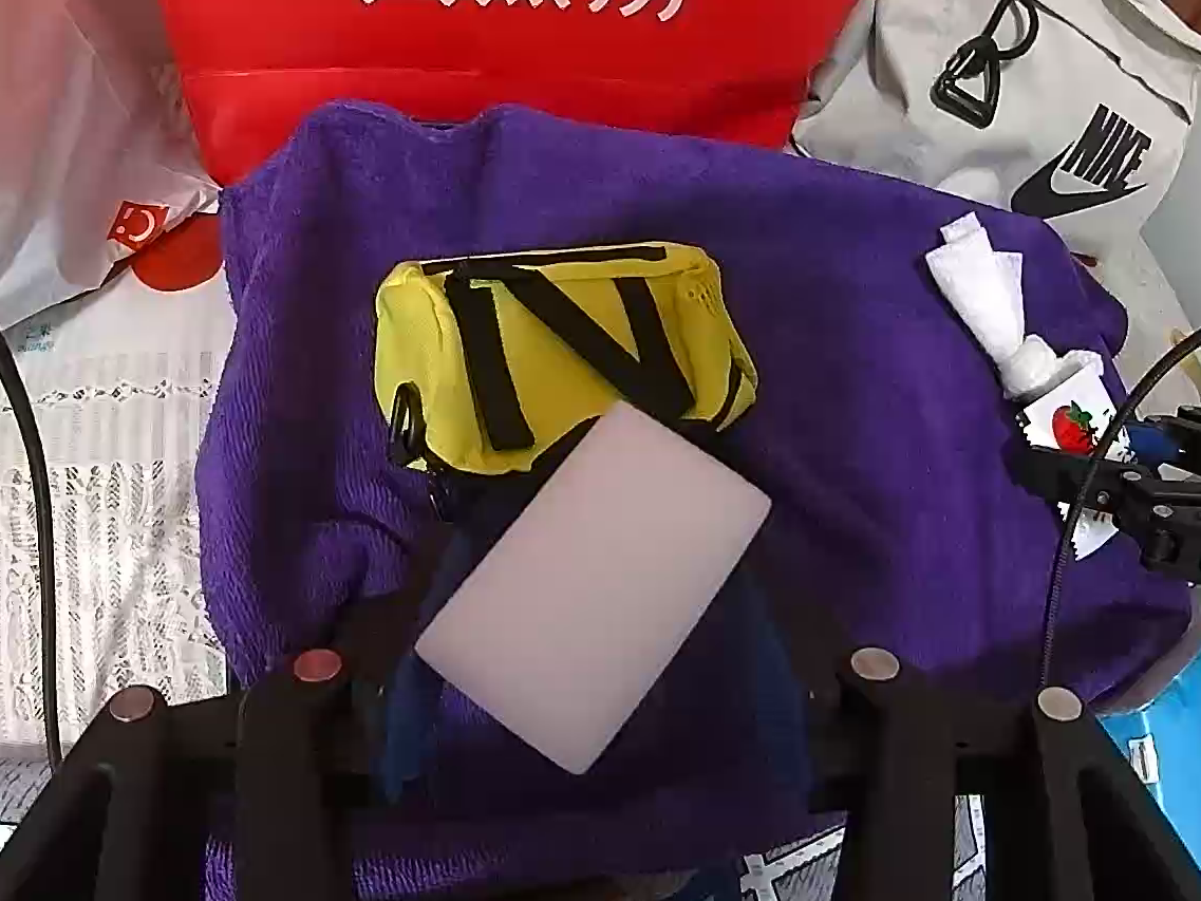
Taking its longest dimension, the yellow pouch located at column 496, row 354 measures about 4.1 in.
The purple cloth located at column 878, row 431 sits 8.3 in from the camera.
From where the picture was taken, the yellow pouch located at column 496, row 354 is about 6.7 in away.
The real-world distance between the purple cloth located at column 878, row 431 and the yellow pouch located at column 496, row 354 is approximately 5.3 in.
